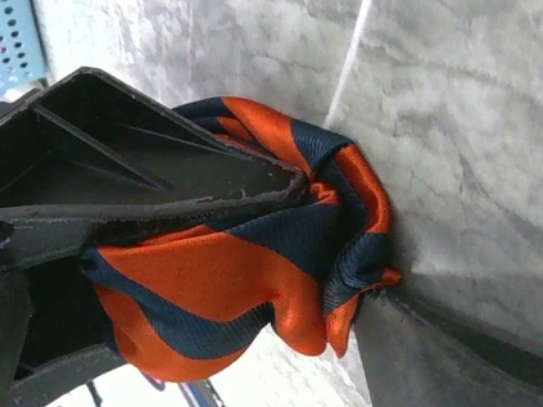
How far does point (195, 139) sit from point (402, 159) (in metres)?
0.06

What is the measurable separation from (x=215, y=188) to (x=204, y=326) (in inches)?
1.35

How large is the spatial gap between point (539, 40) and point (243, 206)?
0.07m

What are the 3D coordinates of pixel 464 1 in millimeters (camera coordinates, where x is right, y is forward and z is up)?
(30, 93, 32)

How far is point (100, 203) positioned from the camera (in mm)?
141

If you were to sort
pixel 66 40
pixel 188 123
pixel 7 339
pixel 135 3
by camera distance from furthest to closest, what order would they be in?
pixel 66 40, pixel 135 3, pixel 188 123, pixel 7 339

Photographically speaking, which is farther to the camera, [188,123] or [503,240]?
[188,123]

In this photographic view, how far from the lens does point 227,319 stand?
0.443 feet

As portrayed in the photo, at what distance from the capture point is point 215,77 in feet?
0.63

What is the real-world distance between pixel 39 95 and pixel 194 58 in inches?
2.56

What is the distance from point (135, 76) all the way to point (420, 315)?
0.22m

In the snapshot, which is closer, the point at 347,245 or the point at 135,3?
the point at 347,245

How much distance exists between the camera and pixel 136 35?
0.837ft

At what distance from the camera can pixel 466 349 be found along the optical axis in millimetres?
94

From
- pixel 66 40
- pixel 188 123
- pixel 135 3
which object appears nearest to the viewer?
pixel 188 123

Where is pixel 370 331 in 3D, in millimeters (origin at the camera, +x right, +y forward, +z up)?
(23, 136, -31)

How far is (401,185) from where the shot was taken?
0.412 feet

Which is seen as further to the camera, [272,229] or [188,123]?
[188,123]

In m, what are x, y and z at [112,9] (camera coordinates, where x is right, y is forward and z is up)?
(-0.080, 0.274, 0.097)

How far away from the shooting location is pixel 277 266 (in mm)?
134

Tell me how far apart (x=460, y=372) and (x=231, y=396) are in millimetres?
301

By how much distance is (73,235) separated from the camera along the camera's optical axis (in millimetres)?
128

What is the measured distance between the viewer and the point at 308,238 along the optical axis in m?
0.13
